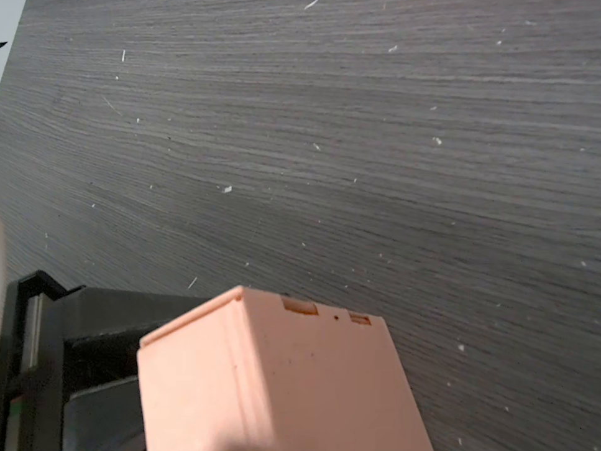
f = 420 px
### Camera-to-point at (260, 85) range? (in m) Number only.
0.256

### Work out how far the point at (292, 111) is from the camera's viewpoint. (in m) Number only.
0.239

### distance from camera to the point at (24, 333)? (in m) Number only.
0.143

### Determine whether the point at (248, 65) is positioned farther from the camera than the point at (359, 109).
yes

